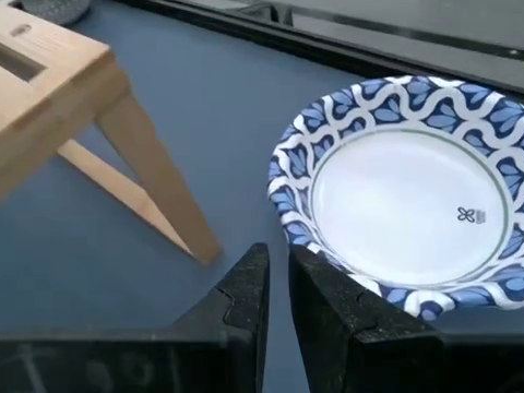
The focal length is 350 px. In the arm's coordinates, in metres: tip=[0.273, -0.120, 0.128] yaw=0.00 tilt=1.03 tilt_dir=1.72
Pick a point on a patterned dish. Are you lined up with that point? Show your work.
Patterned dish: pixel (430, 190)
Where the gripper would land if lowered straight down: (318, 359)
Gap right in the image ≈ 0.094 m
Gap up in the image ≈ 0.109 m
Image right, in the arm's axes = (cos(yaw), sin(yaw)) = (cos(0.00), sin(0.00)) = (1.000, 0.000)
Image up, in the arm's axes = (-sin(yaw), cos(yaw)) = (0.000, 1.000)
Move = gap right × image right + gap up × image up = 0.094 × (1.000, 0.000) + 0.109 × (0.000, 1.000) = (0.094, 0.109) m
New position = tip + move = (0.273, -0.120) + (0.094, 0.109) = (0.367, -0.011) m
Length of the move = √(0.094² + 0.109²) = 0.144 m
Lined up (within 0.02 m)? 0.144 ≥ 0.02, so no
